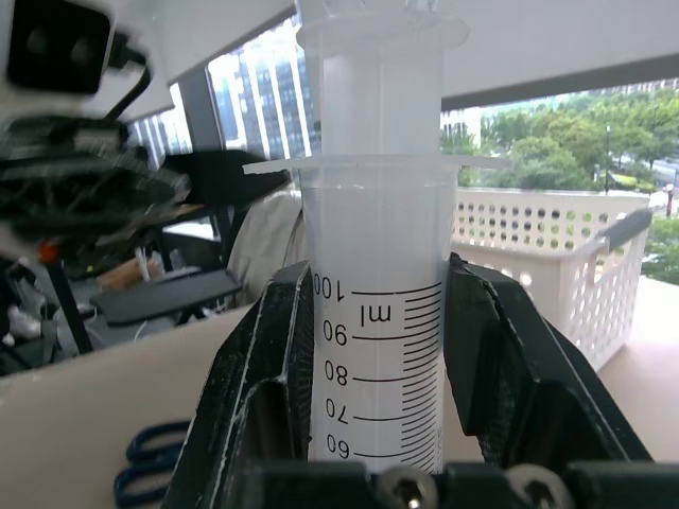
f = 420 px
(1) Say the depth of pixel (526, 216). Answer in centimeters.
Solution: 41.3
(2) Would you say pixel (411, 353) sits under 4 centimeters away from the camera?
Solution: No
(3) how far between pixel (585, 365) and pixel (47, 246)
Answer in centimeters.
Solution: 16.5
